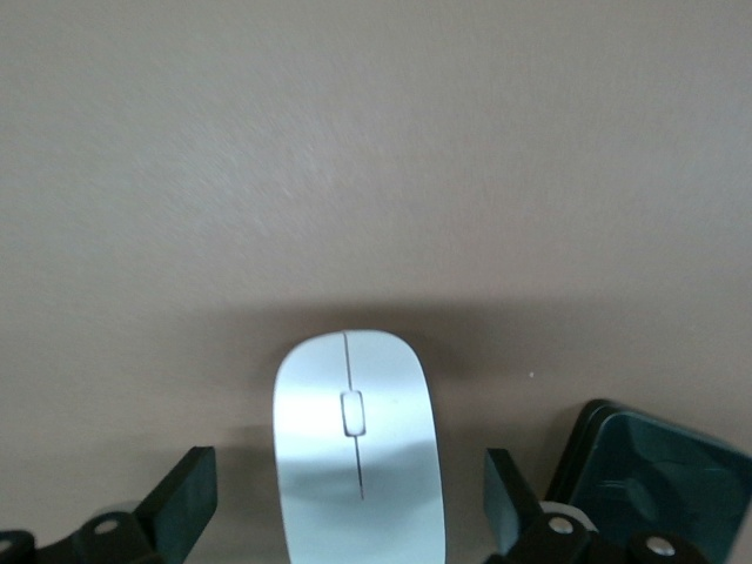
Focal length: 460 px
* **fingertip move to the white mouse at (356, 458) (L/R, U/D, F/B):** 0.1 in to the right / 0.1 in up / 0.1 in back
